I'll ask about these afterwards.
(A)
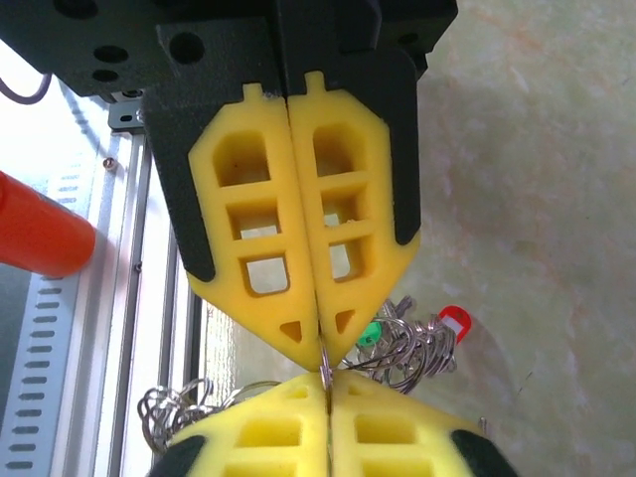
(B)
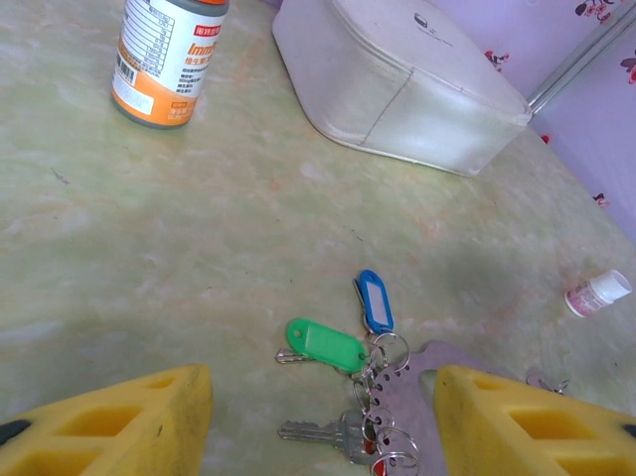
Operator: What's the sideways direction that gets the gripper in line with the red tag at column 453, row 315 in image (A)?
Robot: Right
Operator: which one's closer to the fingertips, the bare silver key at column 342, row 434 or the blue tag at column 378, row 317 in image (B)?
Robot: The bare silver key
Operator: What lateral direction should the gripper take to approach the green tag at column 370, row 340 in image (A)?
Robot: Right
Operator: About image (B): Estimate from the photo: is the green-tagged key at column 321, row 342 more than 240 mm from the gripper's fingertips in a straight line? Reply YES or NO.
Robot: NO
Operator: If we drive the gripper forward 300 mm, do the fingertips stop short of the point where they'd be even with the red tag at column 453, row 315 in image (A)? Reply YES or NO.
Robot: NO
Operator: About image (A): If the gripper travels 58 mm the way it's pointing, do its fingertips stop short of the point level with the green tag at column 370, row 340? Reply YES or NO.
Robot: YES
